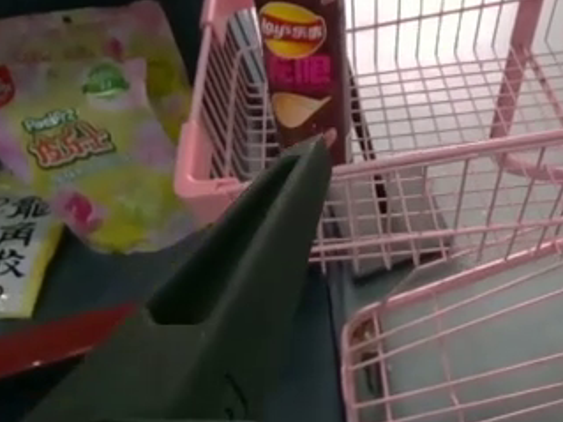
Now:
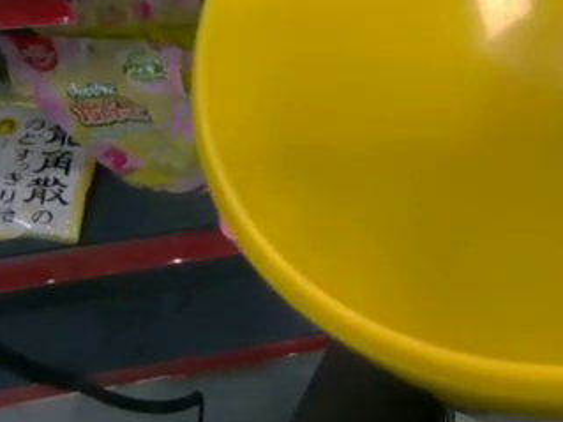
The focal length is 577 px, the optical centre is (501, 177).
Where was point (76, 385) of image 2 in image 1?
out of view
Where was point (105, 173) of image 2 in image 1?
[70, 243]
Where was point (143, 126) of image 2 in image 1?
[108, 159]
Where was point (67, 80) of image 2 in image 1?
[25, 114]
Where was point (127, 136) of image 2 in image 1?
[91, 176]
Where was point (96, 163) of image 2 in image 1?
[62, 231]
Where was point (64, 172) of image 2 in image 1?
[23, 242]
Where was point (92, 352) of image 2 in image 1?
out of view
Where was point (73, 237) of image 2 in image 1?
[25, 313]
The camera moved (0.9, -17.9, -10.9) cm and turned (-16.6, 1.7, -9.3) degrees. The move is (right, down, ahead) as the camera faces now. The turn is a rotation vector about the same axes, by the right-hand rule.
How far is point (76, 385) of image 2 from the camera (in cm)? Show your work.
In image 1: out of view, so can't triangulate
Depth ≈ 99.4 cm
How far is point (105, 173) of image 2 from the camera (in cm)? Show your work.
In image 1: (70, 243)
Lens distortion: small
Corrected for the turn = (70, 243) rotated by (16.6, -1.7, 9.3) degrees = (39, -2)
Parallax in y = -2 - 173 = -175 px
Pixels from centre = -2 - 177 = -179 px
Depth = (focal length * move down - pixels from centre * move ahead) / parallax = (577 * (-17.9) - (-179) * (-10.9)) / (-175) = (-10328.3 - 1951.1) / (-175) = -12279.4 / (-175) = 70.2 cm
